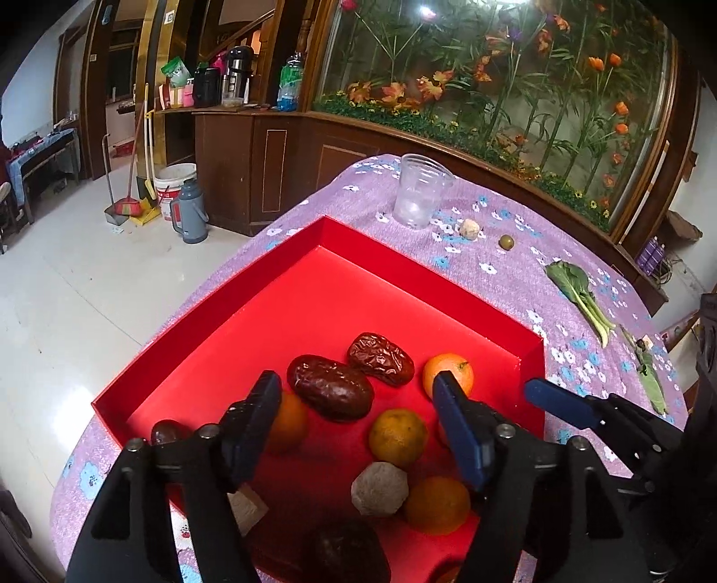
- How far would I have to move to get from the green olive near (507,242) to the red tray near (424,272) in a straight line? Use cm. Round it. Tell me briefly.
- Approximately 25 cm.
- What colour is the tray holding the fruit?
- Red
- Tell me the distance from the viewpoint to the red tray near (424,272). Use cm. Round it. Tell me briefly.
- That's 23 cm.
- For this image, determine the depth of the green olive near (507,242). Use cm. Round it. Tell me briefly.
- Close to 38 cm.
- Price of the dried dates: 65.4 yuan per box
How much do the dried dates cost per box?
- 65.4 yuan
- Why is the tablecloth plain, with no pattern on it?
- It isn't plain; it has flowers on it.
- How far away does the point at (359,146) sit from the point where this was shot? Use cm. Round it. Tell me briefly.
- Approximately 115 cm.
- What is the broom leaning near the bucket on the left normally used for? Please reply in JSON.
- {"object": "broom", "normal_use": "sweeping floors"}
